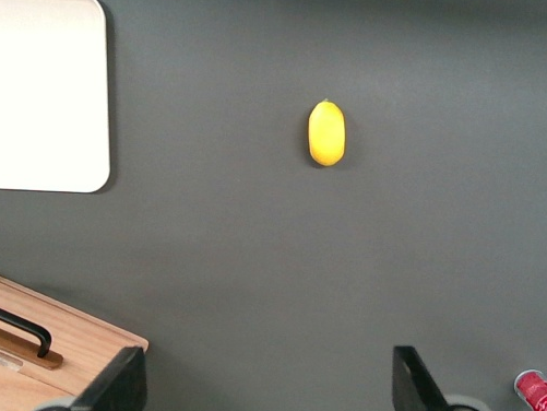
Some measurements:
how far away is the cream-white tray at (x=14, y=90) from the camera in this shot
58.7 cm.
Calculate the distance from the cream-white tray at (x=14, y=90) to the yellow lemon at (x=326, y=132).
43.0 cm.
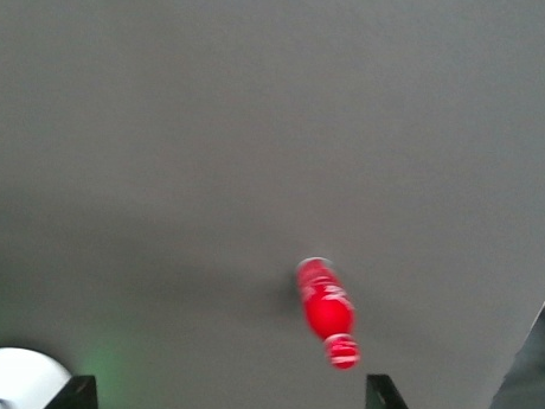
how far away is pixel (x=520, y=74) from the camera in this shot
55.2 cm.
Calculate the distance from the coke bottle at (x=328, y=310) to pixel (x=194, y=350).
24.2 cm.
